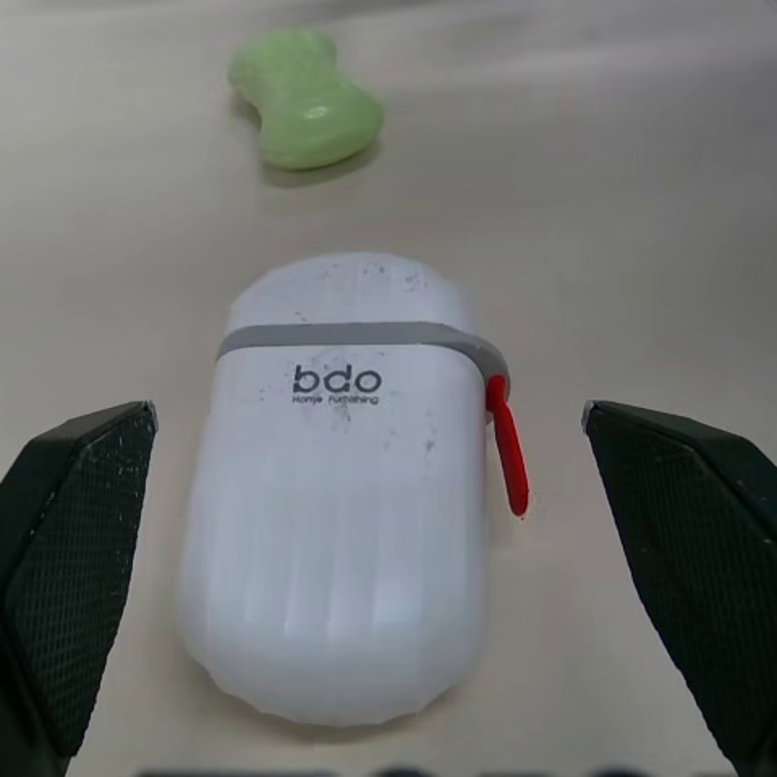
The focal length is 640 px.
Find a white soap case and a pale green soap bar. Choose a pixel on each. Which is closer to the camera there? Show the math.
White soap case: at (331, 594), depth ≈ 11.5 cm
Pale green soap bar: at (319, 117), depth ≈ 23.8 cm
Compare the depths: 11.5 < 23.8
Answer: white soap case
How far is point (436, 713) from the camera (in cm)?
12.7
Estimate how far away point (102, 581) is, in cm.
7.8
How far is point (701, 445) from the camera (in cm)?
7.5
